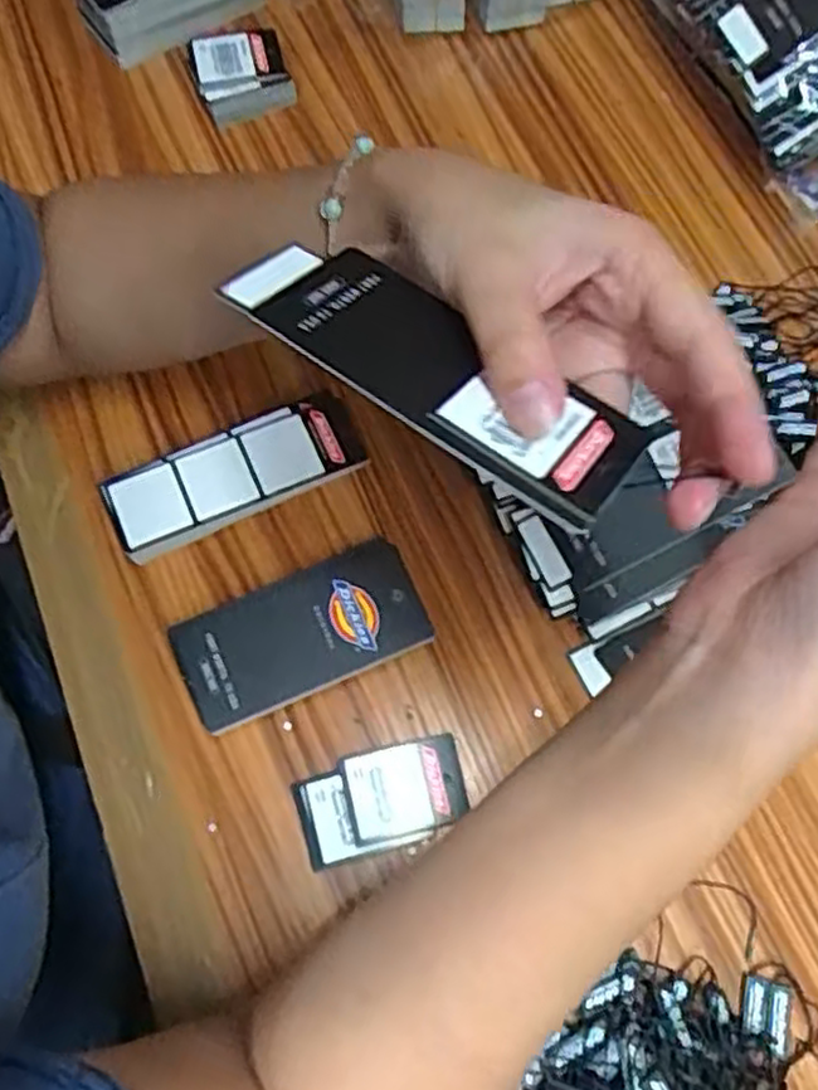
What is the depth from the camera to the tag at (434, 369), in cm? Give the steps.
Opposite edges: (258, 261), (619, 489)
True span parallel to the image plane ≈ 11.7 cm
Span in pixels = √((619 − 258)² + (489 − 261)²) = 427 px
Focal length ≈ 870 px
Depth = focal length × true span ÷ span in pixels = 870 × 11.7 ÷ 427 = 23.8 cm
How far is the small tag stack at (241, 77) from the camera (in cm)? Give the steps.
Opposite edges: (195, 87), (284, 60)
True span parallel to the image plane ≈ 5.5 cm
Span in pixels = √((284 − 195)² + (87 − 60)²) = 93 px
Depth = focal length × true span ÷ span in pixels = 870 × 5.5 ÷ 93 = 51.5 cm
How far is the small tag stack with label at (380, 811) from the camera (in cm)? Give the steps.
Opposite edges: (299, 822), (463, 779)
True span parallel to the image plane ≈ 7.5 cm
Span in pixels = √((463 − 299)² + (822 − 779)²) = 170 px
Depth = focal length × true span ÷ span in pixels = 870 × 7.5 ÷ 170 = 38.4 cm
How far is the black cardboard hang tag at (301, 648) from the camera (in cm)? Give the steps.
Opposite edges: (185, 685), (413, 585)
True span parallel to the image plane ≈ 11.4 cm
Span in pixels = √((413 − 185)² + (685 − 585)²) = 249 px
Depth = focal length × true span ÷ span in pixels = 870 × 11.4 ÷ 249 = 39.8 cm
